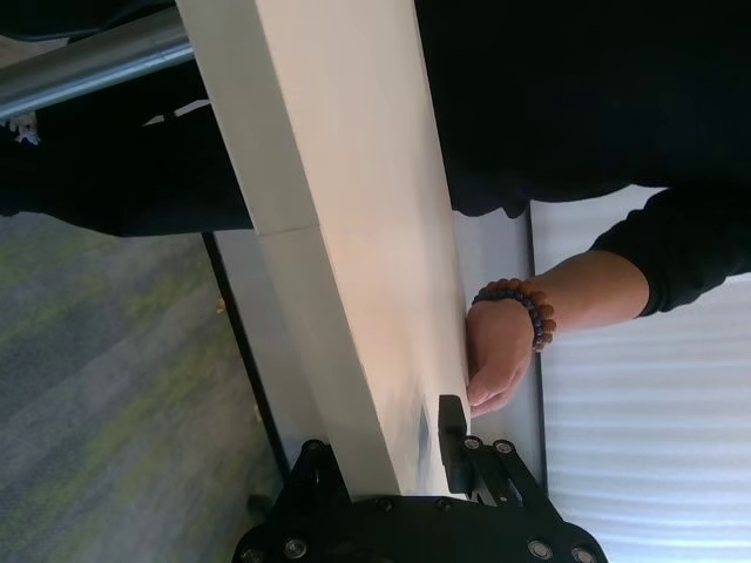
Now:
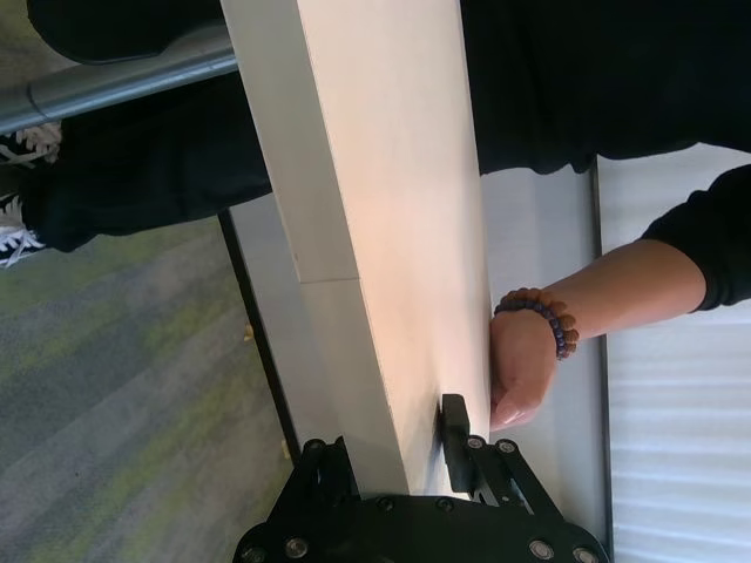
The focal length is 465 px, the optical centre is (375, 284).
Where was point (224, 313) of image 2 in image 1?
[198, 287]
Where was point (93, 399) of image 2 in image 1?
[81, 361]
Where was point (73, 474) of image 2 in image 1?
[67, 425]
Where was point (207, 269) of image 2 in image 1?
[180, 246]
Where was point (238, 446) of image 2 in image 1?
[214, 408]
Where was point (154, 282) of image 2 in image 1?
[132, 257]
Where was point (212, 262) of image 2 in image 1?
[185, 239]
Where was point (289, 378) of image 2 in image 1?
[259, 347]
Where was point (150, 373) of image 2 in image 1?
[132, 340]
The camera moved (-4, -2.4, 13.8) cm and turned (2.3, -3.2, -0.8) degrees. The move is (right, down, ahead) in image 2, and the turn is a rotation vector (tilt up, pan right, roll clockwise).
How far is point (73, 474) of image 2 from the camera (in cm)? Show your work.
Match in image 1: (67, 425)
Lens distortion: small
With the camera's turn undone = (67, 425) rotated by (-2.3, 3.2, 0.8) degrees = (98, 436)
Parallax in y = 436 - 474 = -38 px
Pixels from centre = 436 - 284 = 152 px
Depth = (focal length * move down - pixels from centre * move ahead) / parallax = (465 * (-2.4) - 152 * 13.8) / (-38) = (-1116 - 2097.6) / (-38) = -3213.6 / (-38) = 84.6 cm
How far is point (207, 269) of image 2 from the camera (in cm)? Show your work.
Match in image 1: (180, 246)
Lens distortion: small
With the camera's turn undone = (180, 246) rotated by (-2.3, 3.2, 0.8) degrees = (211, 263)
Parallax in y = 263 - 269 = -6 px, too small to triangulate
Depth by eye: about 125.1 cm
